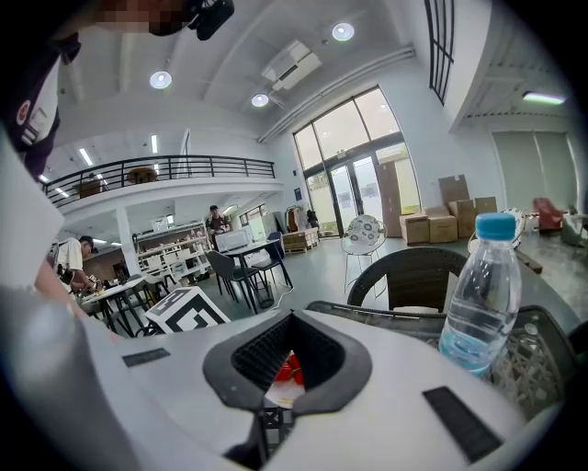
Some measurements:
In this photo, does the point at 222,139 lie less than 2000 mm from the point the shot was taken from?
No.
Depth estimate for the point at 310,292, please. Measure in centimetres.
166.5 cm.
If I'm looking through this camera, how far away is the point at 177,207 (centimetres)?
349.6 cm.
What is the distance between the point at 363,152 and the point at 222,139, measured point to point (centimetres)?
451.3 cm.
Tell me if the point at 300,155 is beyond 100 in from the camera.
Yes.
